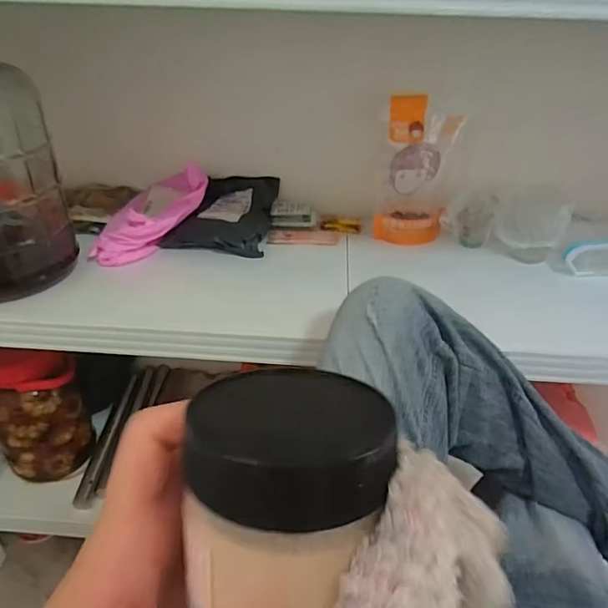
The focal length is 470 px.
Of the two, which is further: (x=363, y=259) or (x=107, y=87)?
(x=107, y=87)

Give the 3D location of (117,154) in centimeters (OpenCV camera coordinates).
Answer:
(-44.6, -35.6, 112.7)

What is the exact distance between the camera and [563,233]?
0.805 metres

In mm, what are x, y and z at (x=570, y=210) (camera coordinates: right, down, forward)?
(448, -158, 793)

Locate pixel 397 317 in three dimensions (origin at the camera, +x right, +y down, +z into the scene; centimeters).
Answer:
(10.0, 1.5, 50.9)

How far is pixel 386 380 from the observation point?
0.477 meters

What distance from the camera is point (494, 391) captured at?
1.757 feet

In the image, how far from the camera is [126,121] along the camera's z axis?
3.611 ft

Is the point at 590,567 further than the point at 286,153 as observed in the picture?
No

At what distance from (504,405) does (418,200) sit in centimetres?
45.5

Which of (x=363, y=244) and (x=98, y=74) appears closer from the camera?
(x=363, y=244)

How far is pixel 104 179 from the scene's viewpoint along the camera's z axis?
3.736 ft

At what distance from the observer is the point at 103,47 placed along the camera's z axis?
0.980 meters

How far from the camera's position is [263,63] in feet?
3.664

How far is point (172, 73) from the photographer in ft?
3.530

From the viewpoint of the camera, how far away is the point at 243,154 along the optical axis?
4.071 ft

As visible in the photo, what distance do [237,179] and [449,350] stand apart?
599 millimetres

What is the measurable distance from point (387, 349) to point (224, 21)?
2.963ft

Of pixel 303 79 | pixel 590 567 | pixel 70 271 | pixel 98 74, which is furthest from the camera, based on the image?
pixel 303 79

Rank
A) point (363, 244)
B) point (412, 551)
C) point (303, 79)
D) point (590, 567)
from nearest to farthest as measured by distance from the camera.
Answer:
point (412, 551) < point (590, 567) < point (363, 244) < point (303, 79)

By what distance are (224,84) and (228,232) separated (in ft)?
1.684

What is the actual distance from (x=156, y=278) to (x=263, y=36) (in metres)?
0.660

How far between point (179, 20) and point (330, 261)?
652 mm
